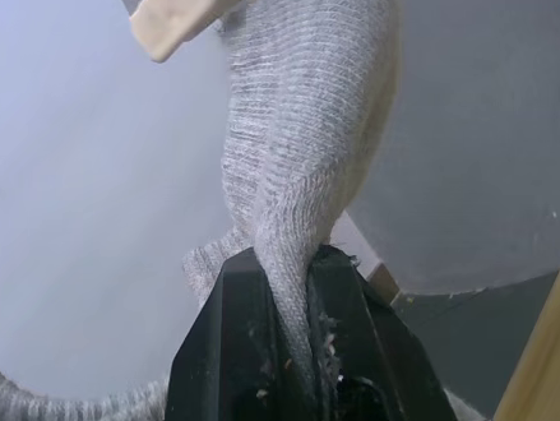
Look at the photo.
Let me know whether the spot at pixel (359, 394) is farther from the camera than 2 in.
Yes
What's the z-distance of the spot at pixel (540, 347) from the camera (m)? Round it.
Its depth is about 0.23 m.
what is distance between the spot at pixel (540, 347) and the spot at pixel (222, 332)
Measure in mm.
Best guess: 211 mm.
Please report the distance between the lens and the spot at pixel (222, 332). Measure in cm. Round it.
Approximately 7 cm.
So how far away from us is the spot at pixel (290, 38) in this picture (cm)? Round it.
The spot at pixel (290, 38) sits about 10 cm away.
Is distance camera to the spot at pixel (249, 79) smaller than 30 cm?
Yes
